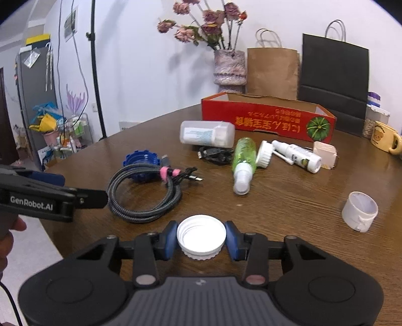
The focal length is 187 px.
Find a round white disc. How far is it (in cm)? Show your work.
Pixel: (265, 154)
Edge pixels: (260, 167), (268, 142)
Size in pixels = √((268 − 260)² + (167 − 142)²) = 26 px
True size ≈ 3.8 cm
Distance = focal length × true size ÷ size in pixels = 187 × 3.8 ÷ 26 = 27.3 cm
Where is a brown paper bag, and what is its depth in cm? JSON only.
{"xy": [272, 70], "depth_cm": 57.6}
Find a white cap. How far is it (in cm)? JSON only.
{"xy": [201, 236], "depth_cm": 13.2}
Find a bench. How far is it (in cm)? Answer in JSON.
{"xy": [289, 201], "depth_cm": 20.8}
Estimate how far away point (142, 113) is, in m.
1.121
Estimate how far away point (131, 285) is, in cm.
5.3
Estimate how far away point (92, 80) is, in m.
1.236
